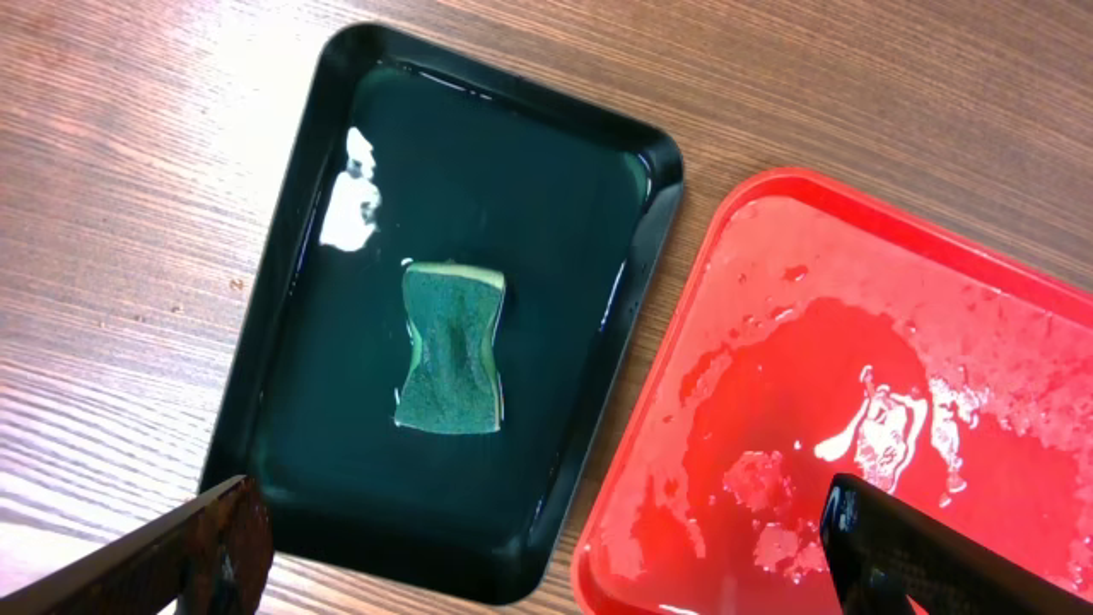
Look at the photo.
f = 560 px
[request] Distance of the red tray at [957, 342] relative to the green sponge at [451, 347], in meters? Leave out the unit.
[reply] 0.315
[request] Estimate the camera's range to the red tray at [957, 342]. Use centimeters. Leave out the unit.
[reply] 34.8
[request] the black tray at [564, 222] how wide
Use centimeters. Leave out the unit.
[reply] 19.6
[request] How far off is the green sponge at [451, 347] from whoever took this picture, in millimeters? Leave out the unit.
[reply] 291
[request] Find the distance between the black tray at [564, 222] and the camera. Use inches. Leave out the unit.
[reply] 12.4
